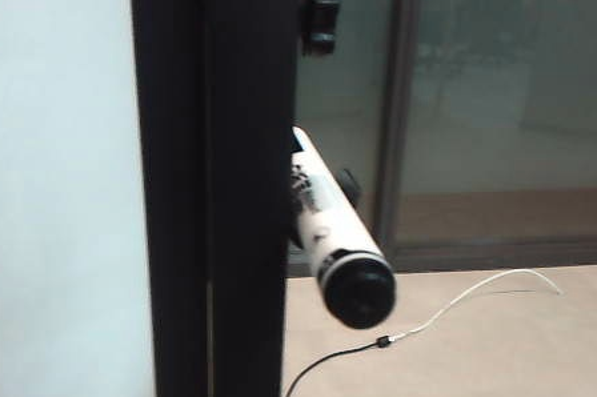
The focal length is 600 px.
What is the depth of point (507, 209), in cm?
191.6
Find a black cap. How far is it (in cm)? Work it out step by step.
Pixel: (359, 289)
Edges: (324, 293), (395, 293)
Size in pixels = 395 − 324 = 71 px
Physical size ≈ 1.4 cm
Distance = focal length × physical size / size in pixels = 600 × 1.4 / 71 = 11.8 cm
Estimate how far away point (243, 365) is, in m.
0.175
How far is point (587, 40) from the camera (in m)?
1.691
